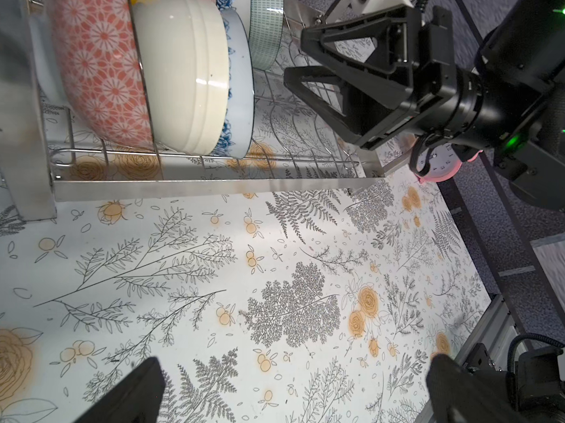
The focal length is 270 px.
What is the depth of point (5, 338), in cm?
17.5
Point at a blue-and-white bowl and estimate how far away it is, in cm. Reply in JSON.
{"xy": [233, 143], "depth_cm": 22.7}
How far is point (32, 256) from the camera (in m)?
0.195
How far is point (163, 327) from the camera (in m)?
0.228
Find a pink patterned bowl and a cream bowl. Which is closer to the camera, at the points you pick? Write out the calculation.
Pink patterned bowl: pixel (93, 35), depth: about 14.7 cm
Cream bowl: pixel (177, 20), depth: about 17.4 cm
Comparison: 14.7 < 17.4
Closer to the camera: pink patterned bowl
